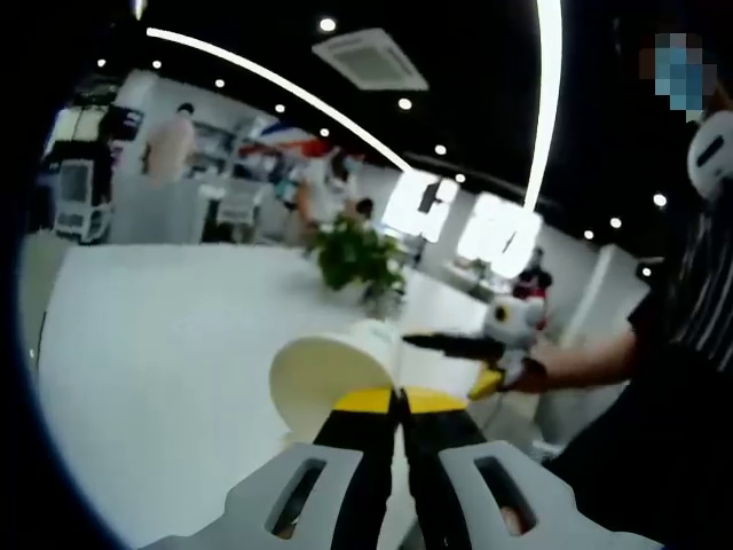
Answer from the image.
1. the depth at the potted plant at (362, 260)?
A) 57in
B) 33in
B
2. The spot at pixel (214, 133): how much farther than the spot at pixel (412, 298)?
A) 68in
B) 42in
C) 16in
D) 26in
A
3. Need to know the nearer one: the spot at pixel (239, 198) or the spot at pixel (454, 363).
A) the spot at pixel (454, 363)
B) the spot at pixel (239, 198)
A
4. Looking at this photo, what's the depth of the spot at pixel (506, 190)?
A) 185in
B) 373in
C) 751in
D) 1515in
A
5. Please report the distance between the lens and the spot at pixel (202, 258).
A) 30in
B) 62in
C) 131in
A
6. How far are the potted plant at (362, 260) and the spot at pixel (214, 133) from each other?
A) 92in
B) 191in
B
